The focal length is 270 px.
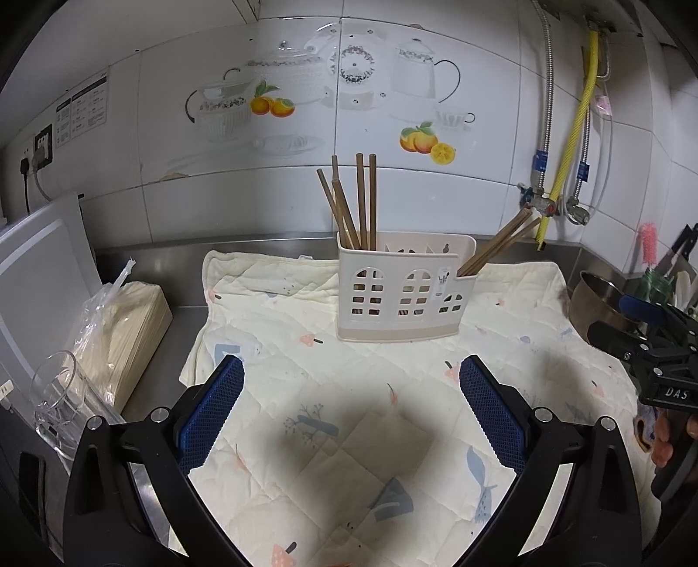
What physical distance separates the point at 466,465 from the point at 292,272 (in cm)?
34.6

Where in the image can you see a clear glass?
(56, 392)

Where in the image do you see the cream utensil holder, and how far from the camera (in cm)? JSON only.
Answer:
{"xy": [403, 290], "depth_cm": 33.5}

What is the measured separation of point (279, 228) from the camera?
41.5 centimetres

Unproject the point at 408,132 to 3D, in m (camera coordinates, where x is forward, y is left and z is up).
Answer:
(0.362, -0.087, 0.230)

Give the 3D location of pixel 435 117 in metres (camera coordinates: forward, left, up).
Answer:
(0.352, -0.132, 0.258)

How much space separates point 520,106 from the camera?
343 mm

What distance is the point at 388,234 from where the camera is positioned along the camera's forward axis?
1.179 feet

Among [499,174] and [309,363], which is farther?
[499,174]

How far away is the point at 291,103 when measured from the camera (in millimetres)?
316

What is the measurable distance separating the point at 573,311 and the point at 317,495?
545 mm

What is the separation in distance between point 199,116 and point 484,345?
0.56 meters

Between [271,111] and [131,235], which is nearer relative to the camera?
[271,111]

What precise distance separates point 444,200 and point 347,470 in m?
0.42

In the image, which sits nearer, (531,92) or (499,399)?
(499,399)

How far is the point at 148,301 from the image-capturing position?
334 millimetres

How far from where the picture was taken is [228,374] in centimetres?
9.4

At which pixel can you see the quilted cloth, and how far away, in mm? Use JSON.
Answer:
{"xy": [331, 405], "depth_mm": 283}

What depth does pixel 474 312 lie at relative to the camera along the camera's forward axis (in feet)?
1.46

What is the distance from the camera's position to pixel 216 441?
8.72 inches
